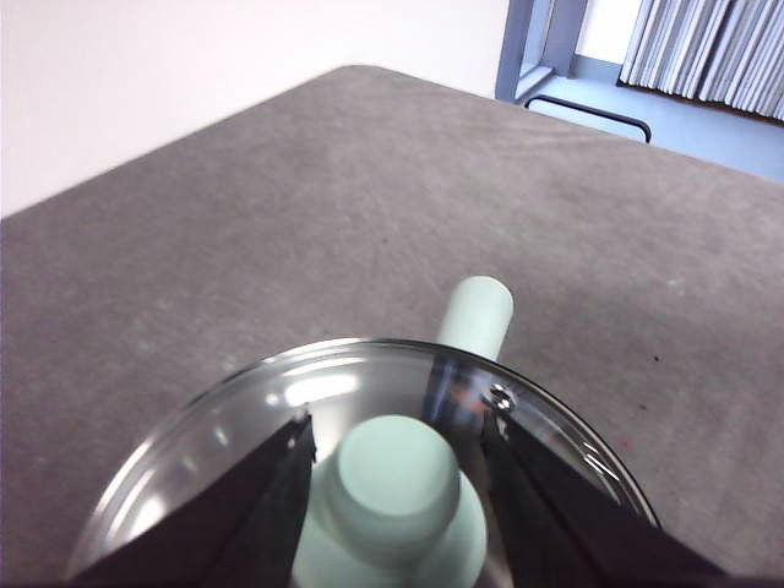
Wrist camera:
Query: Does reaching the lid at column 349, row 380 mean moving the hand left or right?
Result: left
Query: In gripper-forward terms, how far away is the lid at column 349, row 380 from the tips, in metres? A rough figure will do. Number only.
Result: 0.06
